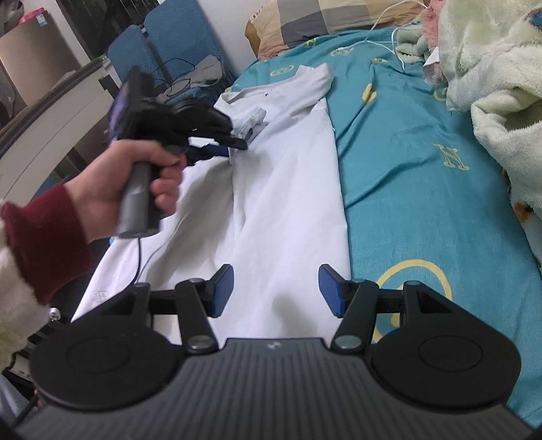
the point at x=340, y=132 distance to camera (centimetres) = 33.2
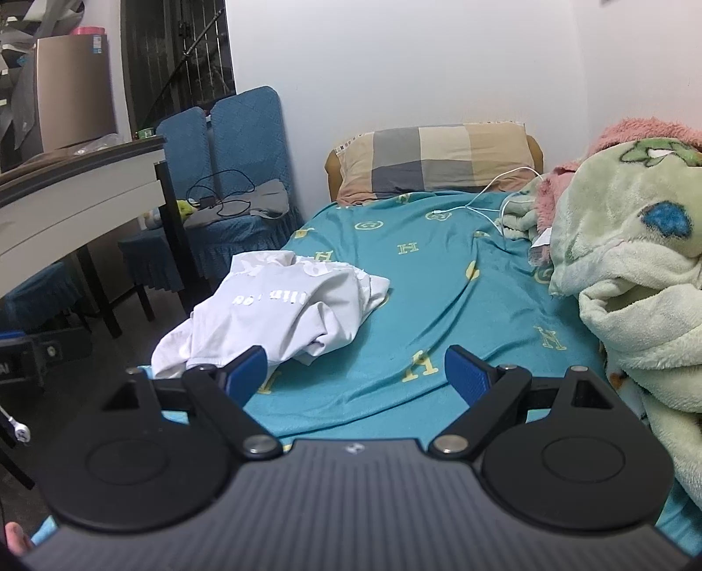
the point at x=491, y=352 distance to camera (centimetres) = 34.9
